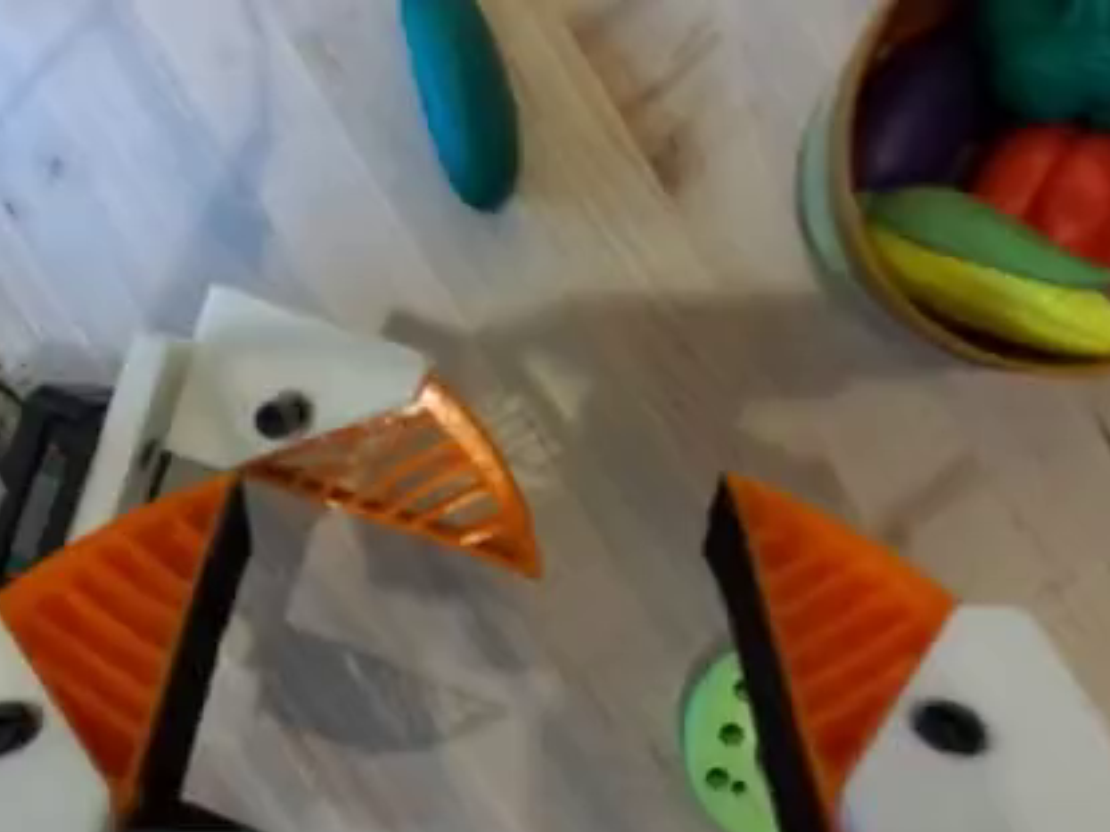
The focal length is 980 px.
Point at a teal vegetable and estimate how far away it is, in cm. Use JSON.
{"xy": [458, 70], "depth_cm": 34.4}
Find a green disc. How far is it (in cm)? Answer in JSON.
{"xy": [720, 737], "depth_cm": 38.8}
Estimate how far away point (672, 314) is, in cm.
37.9
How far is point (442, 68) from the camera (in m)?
0.344
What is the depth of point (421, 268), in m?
0.388
